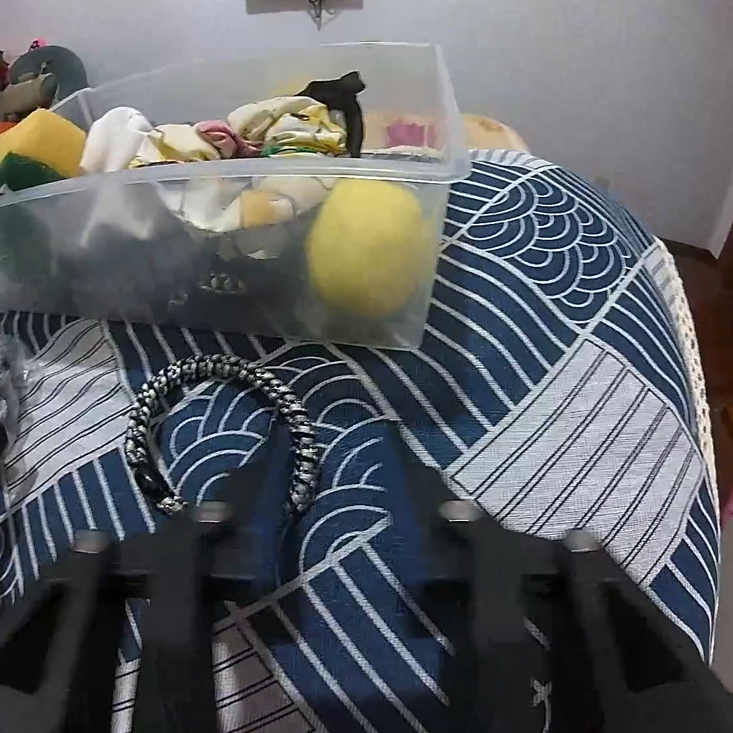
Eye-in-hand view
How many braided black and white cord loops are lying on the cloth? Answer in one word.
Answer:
One
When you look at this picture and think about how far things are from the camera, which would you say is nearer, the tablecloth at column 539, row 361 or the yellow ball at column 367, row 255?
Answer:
the yellow ball
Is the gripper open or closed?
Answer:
It is open.
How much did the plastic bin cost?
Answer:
The photo can't show that.
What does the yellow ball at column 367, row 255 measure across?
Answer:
3.4 centimeters
